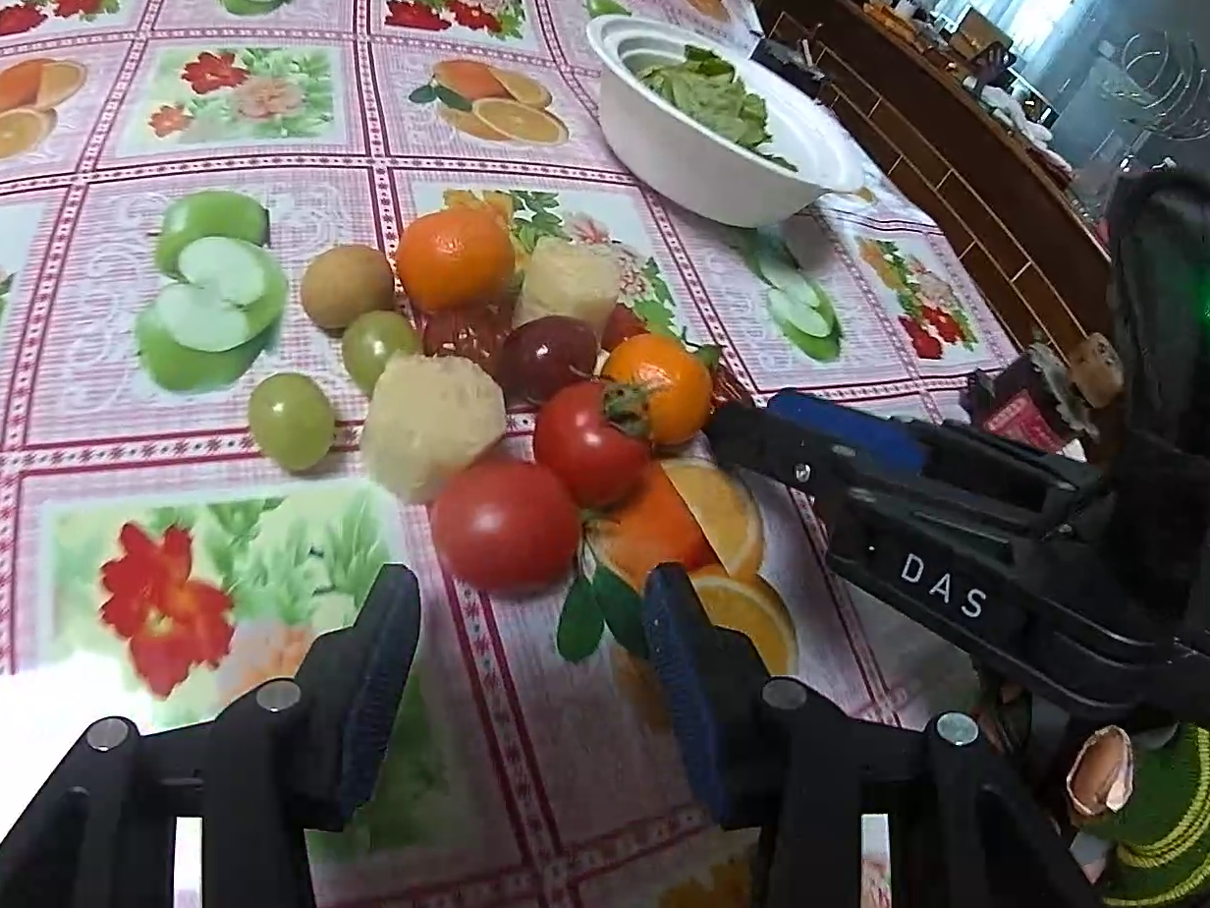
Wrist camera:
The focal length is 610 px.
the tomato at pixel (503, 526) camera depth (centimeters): 13
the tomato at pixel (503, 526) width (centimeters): 4
